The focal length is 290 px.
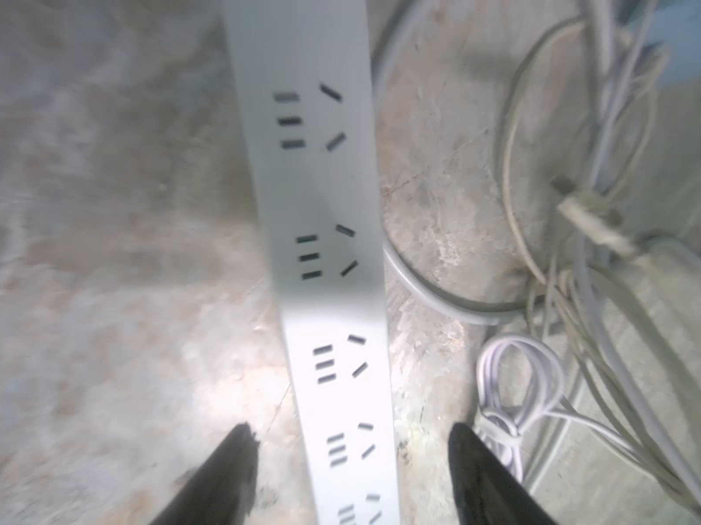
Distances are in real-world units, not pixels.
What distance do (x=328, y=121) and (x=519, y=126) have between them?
0.112 meters

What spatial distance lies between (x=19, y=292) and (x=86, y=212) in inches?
1.56

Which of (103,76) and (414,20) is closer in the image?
(103,76)

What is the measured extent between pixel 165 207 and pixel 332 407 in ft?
0.345

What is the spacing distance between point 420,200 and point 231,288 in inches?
3.91

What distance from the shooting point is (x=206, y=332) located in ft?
0.444

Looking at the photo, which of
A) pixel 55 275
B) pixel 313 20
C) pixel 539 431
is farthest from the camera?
pixel 539 431

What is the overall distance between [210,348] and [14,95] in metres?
0.110

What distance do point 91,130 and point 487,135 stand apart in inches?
6.71

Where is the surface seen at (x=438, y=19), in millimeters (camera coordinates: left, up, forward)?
(-38, 99, 130)

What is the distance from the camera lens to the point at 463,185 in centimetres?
15.4

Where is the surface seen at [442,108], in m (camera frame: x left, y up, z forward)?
(-0.043, 0.068, 0.141)

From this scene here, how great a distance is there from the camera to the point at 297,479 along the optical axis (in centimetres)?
16.9

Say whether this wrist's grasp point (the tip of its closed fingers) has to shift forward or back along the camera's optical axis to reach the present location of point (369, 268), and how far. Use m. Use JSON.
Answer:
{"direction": "forward", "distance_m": 0.023}

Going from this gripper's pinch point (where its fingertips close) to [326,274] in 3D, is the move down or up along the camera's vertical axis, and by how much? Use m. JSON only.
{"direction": "up", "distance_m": 0.048}

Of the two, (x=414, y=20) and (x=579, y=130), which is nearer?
(x=414, y=20)

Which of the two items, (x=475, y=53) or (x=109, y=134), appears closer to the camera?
(x=109, y=134)

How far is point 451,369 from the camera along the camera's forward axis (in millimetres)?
183

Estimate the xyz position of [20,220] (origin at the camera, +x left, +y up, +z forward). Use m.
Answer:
(0.122, 0.015, 0.108)

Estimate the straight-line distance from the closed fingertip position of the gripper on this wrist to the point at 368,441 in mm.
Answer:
52

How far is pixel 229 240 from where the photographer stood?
12.9 centimetres

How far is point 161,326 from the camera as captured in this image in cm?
12.9

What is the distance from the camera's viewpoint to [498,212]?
164 millimetres

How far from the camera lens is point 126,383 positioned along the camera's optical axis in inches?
5.15

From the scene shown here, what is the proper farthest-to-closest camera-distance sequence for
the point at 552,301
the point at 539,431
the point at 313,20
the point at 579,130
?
the point at 539,431 → the point at 552,301 → the point at 579,130 → the point at 313,20

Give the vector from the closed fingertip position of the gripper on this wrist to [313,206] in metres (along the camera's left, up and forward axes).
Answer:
(0.013, 0.071, 0.011)

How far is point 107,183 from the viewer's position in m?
0.113
